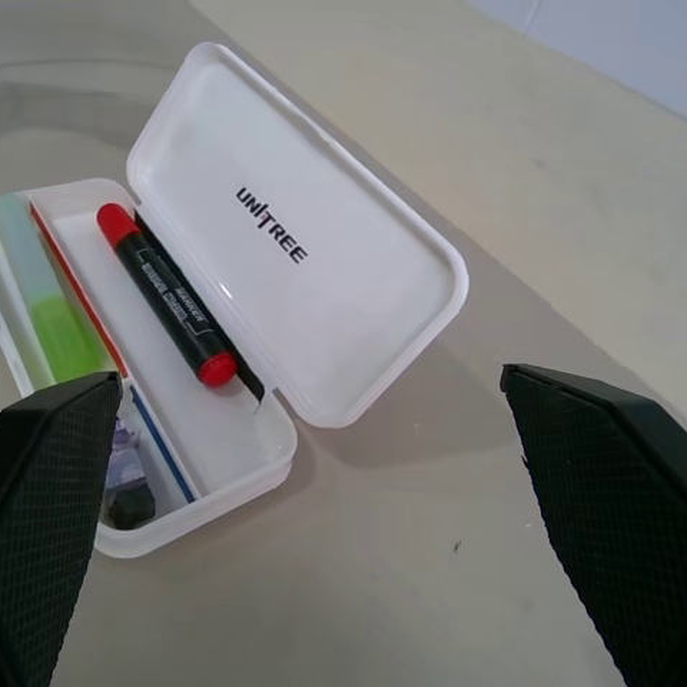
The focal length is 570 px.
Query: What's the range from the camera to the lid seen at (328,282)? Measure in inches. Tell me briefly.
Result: The range from the camera to the lid seen at (328,282) is 9.1 in.
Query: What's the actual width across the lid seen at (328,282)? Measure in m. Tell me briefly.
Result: To fit around the lid seen at (328,282), the fingers should spread 0.093 m.
